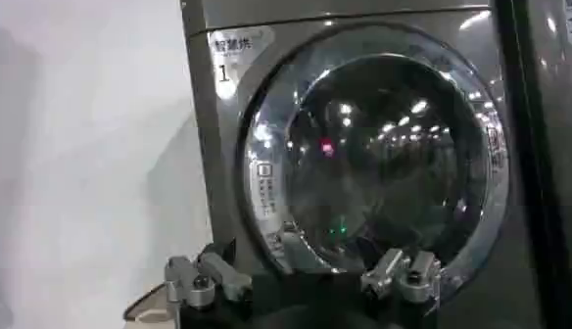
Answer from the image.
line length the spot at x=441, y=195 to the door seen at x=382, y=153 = 15.9 centimeters
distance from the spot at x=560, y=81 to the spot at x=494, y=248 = 41.7 centimeters
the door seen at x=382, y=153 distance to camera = 68.3 centimeters
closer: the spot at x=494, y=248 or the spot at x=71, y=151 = the spot at x=494, y=248
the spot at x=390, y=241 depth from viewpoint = 67.6 centimeters
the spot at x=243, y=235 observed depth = 60.4 centimeters
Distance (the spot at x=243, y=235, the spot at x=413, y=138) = 40.9 centimeters
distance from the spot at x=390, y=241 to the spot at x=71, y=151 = 125.3 centimeters
